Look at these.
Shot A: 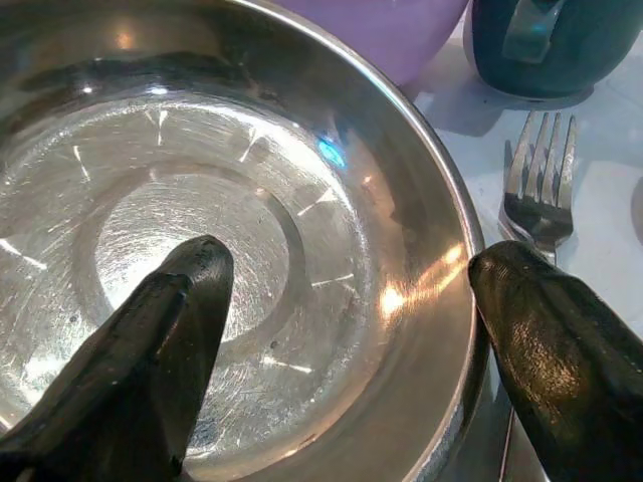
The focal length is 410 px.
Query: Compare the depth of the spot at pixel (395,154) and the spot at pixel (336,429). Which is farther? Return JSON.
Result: {"result": "spot at pixel (395,154)"}
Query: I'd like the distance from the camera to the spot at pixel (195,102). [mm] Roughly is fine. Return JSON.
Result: {"result_mm": 149}
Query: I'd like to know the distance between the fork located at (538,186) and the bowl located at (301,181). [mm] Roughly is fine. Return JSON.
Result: {"result_mm": 85}
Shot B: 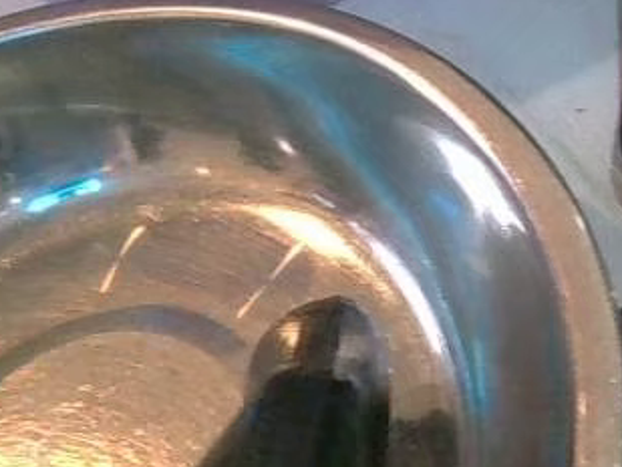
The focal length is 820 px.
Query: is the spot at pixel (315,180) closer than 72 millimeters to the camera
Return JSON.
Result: {"result": false}
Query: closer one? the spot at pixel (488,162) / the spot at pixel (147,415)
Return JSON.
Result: {"result": "spot at pixel (488,162)"}
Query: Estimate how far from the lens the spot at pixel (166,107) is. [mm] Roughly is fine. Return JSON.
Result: {"result_mm": 149}
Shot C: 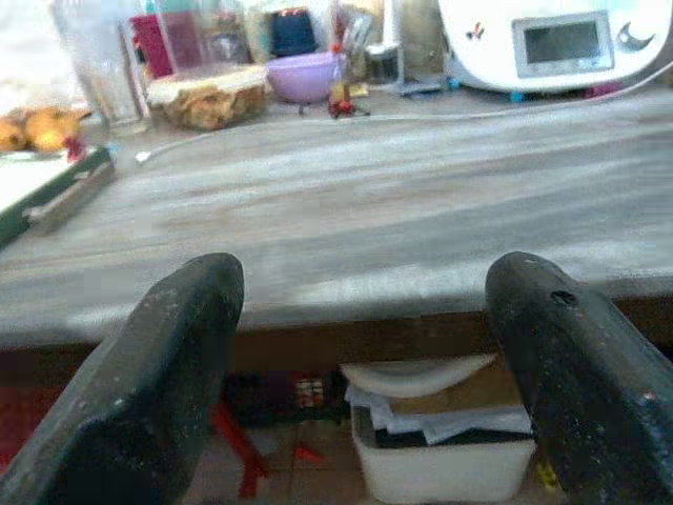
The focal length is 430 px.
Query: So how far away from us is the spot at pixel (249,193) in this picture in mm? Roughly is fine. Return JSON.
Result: {"result_mm": 383}
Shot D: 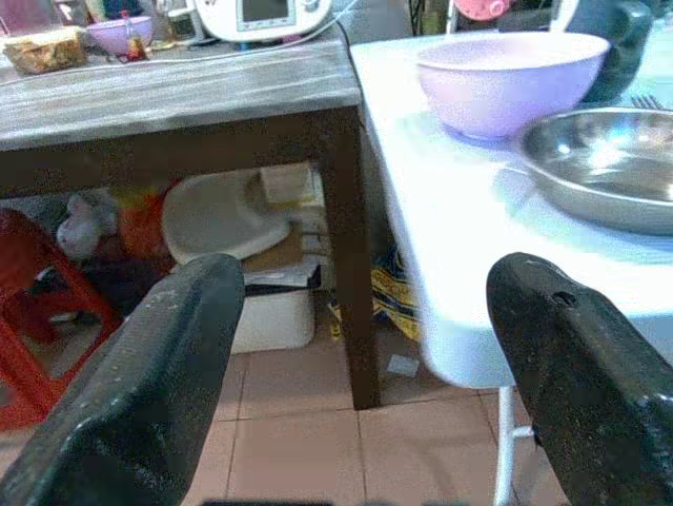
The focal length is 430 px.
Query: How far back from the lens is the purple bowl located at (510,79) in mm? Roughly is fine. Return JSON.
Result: {"result_mm": 292}
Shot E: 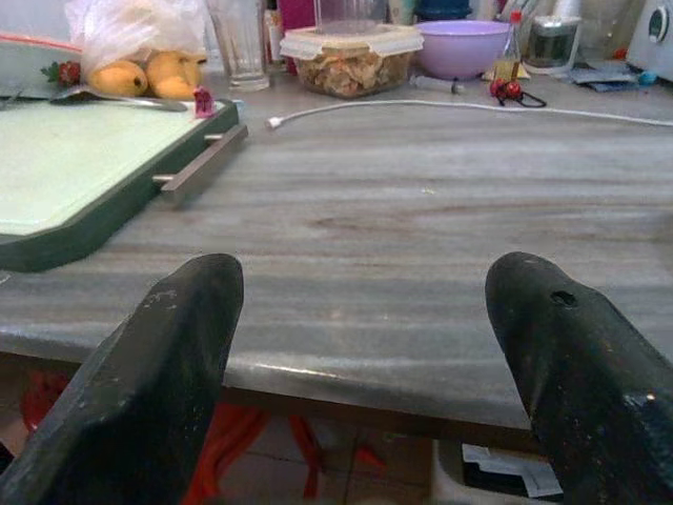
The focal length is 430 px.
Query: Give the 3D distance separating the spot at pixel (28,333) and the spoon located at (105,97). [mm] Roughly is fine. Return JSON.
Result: {"result_mm": 348}
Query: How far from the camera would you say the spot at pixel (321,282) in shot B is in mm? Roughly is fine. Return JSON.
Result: {"result_mm": 139}
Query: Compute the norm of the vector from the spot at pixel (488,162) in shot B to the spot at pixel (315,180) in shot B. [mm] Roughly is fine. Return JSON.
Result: {"result_mm": 41}
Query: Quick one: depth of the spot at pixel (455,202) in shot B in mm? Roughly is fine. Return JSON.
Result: {"result_mm": 115}
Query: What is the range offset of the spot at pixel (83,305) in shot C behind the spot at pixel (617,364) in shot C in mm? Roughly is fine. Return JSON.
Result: {"result_mm": 204}
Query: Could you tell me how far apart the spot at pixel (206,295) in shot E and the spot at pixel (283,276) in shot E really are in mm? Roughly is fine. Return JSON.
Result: {"result_mm": 145}
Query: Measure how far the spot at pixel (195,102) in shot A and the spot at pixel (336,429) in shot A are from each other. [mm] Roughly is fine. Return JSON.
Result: {"result_mm": 119}
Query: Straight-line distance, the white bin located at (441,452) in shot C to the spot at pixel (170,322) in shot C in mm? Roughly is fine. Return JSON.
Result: {"result_mm": 709}
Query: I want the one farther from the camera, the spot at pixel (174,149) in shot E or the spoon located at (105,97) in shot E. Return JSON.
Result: {"result": "spoon located at (105,97) in shot E"}
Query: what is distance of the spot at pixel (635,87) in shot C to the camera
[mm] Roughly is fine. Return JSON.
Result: {"result_mm": 535}
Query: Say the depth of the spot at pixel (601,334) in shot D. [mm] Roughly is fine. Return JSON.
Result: {"result_mm": 66}
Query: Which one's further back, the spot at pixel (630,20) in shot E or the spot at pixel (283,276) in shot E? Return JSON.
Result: {"result": "spot at pixel (630,20) in shot E"}
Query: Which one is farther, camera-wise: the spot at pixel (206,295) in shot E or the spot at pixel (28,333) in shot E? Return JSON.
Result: {"result": "spot at pixel (28,333) in shot E"}
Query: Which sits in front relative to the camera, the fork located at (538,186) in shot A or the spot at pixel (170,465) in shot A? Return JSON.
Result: {"result": "spot at pixel (170,465) in shot A"}
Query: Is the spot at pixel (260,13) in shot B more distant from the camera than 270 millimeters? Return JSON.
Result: {"result": false}
